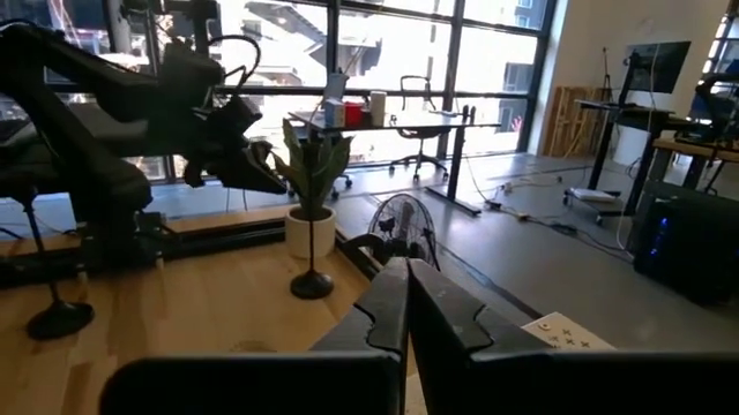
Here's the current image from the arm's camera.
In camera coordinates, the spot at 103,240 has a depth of 599 millimetres.
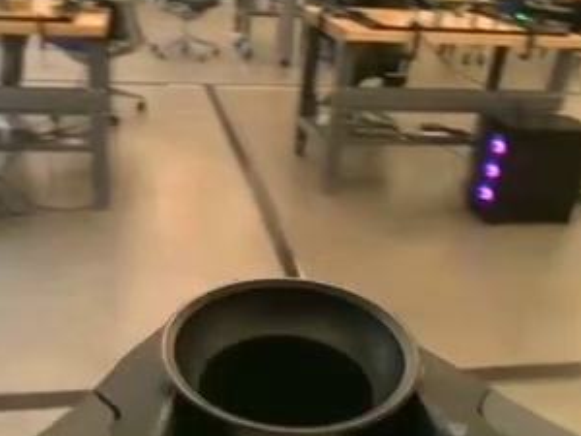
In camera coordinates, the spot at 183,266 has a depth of 2546 millimetres.
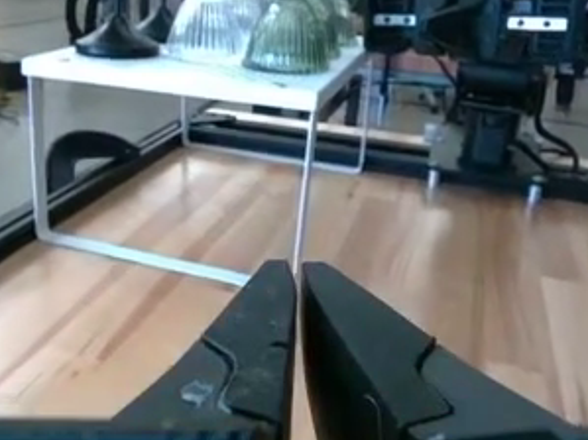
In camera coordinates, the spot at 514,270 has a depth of 560 millimetres.
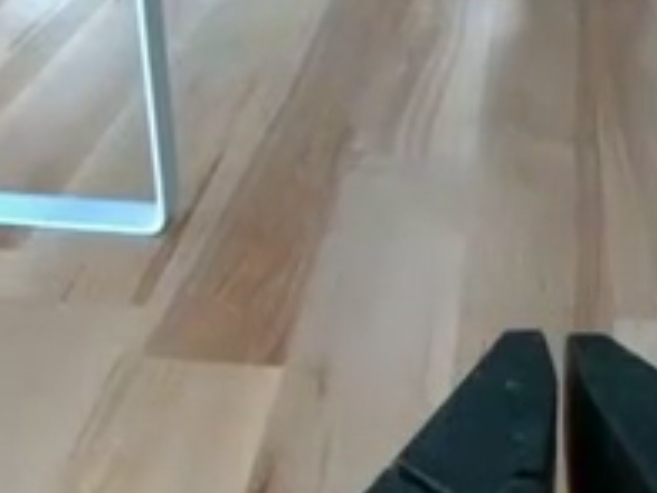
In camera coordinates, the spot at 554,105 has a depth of 420 millimetres.
